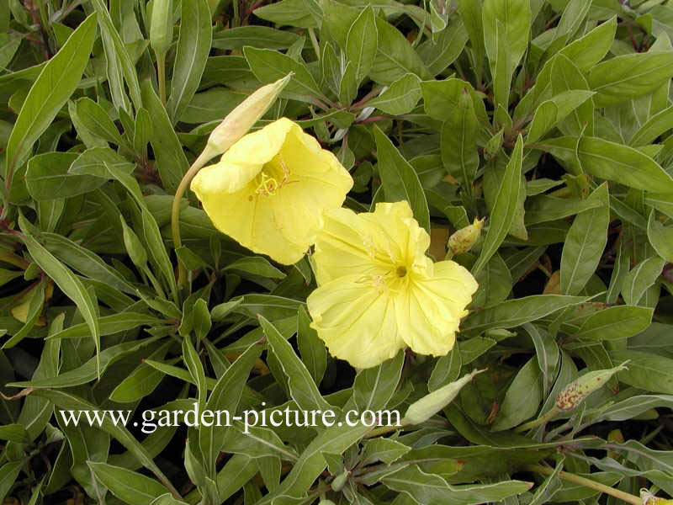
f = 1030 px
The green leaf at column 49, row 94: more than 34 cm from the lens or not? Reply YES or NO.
YES
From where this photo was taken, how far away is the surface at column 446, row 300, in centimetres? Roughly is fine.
43 cm or so.
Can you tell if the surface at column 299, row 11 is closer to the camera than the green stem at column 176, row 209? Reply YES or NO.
NO
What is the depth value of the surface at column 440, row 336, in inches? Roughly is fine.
Somewhere near 17 in.
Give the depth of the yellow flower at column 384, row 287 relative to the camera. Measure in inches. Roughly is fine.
Roughly 18 in.
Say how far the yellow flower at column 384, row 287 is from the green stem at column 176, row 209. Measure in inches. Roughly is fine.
Roughly 4 in in a straight line.
